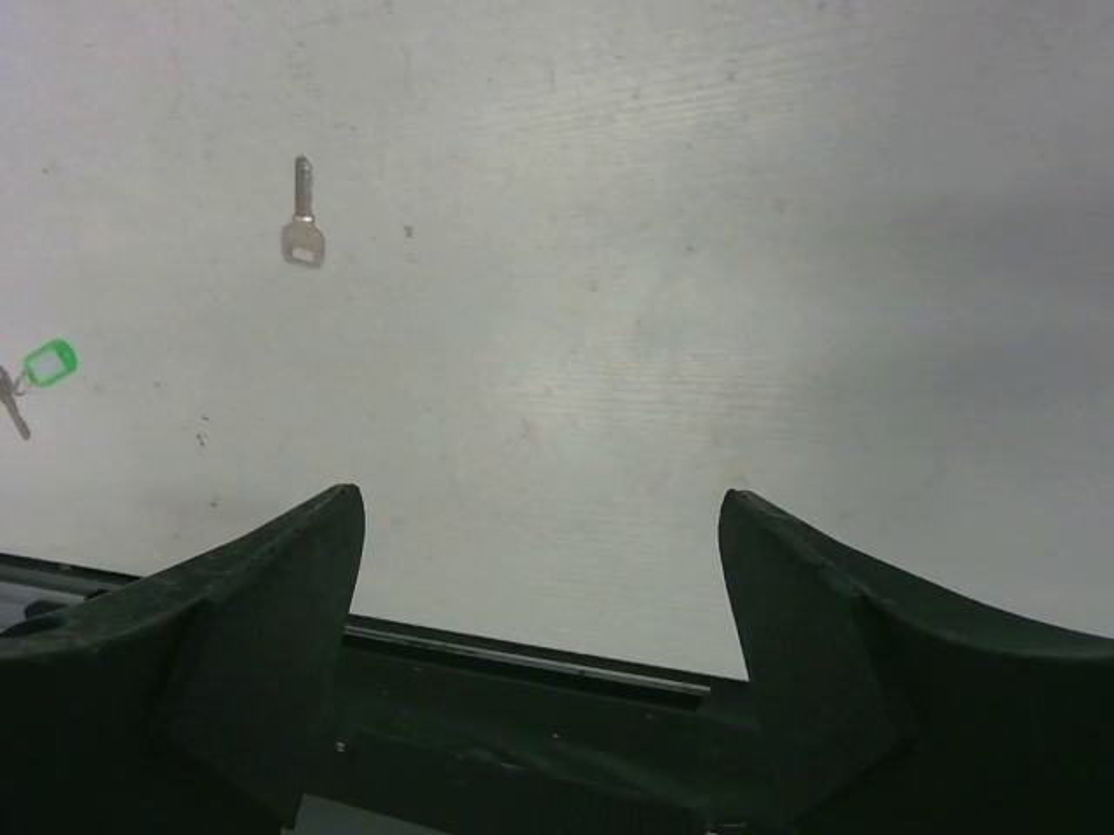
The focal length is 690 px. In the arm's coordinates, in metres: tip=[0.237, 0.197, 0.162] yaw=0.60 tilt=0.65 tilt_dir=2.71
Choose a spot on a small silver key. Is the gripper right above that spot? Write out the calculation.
Small silver key: at (303, 242)
Where the gripper would land: (683, 347)
Offset right in the image: about -0.194 m
Offset up in the image: about 0.039 m
Image right, in the arm's axes = (cos(yaw), sin(yaw)) = (cos(0.60), sin(0.60)) = (0.825, 0.565)
Image up, in the arm's axes = (-sin(yaw), cos(yaw)) = (-0.565, 0.825)
Move = offset right * image right + offset up * image up = -0.194 * (0.825, 0.565) + 0.039 * (-0.565, 0.825) = (-0.182, -0.077) m
Target = tip + move = (0.237, 0.197) + (-0.182, -0.077) = (0.055, 0.120) m
Distance to move = sqrt((-0.182)^2 + (-0.077)^2) = 0.198 m
Lined up (within 0.02 m)? 0.198 >= 0.02, so no
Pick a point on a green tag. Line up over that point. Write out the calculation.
Green tag: at (47, 364)
Where the gripper would land: (683, 347)
Offset right in the image: about -0.415 m
Offset up in the image: about -0.045 m
Image right, in the arm's axes = (cos(yaw), sin(yaw)) = (cos(0.60), sin(0.60)) = (0.825, 0.565)
Image up, in the arm's axes = (-sin(yaw), cos(yaw)) = (-0.565, 0.825)
Move = offset right * image right + offset up * image up = -0.415 * (0.825, 0.565) + (-0.045) * (-0.565, 0.825) = (-0.317, -0.272) m
Target = tip + move = (0.237, 0.197) + (-0.317, -0.272) = (-0.080, -0.075) m
Distance to move = sqrt((-0.317)^2 + (-0.272)^2) = 0.418 m
Lined up before the move (within 0.02 m)? 0.418 >= 0.02, so no
